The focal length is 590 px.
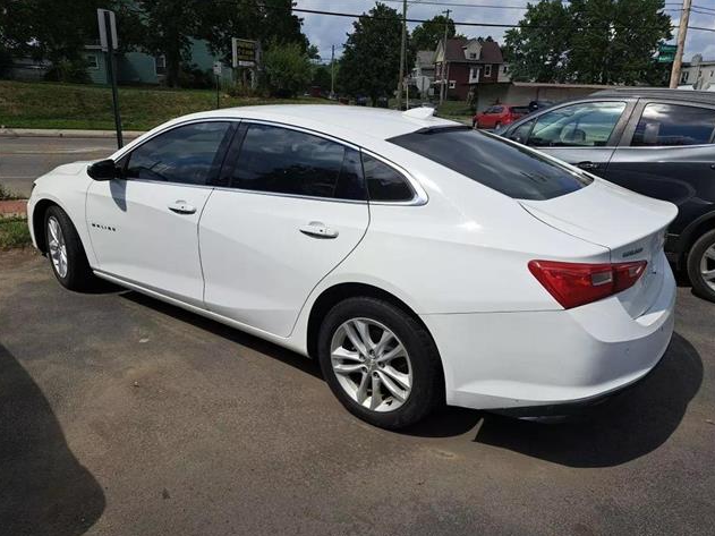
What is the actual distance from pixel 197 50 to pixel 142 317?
2010 inches

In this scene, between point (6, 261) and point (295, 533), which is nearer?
point (295, 533)

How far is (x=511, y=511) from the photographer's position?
2445 mm

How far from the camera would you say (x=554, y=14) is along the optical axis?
75371mm

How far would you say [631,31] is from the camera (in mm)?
69741

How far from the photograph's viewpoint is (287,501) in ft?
8.13

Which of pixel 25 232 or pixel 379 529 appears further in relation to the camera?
pixel 25 232

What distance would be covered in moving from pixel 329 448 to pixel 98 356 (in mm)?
1771

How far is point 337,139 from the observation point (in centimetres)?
311

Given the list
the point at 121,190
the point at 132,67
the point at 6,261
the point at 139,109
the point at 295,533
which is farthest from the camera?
the point at 132,67

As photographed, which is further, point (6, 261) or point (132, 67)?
point (132, 67)

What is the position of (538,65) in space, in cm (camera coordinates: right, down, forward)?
(2381, -2664, 7717)

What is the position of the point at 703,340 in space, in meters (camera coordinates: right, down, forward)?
(2.46, 0.52, 4.18)

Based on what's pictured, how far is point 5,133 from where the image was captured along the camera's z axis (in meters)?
20.4

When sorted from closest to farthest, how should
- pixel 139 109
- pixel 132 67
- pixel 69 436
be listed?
pixel 69 436 → pixel 139 109 → pixel 132 67

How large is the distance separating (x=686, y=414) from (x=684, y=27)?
23.3 m

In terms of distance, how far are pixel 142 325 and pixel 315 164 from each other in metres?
1.93

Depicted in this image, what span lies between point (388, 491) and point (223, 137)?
2.28 meters

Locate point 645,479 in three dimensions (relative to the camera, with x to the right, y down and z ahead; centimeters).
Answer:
(130, 96, 266)

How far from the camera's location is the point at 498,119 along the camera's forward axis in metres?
32.0

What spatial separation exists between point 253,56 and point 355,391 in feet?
129

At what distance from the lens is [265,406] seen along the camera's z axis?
10.6ft

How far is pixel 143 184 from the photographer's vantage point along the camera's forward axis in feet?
12.9
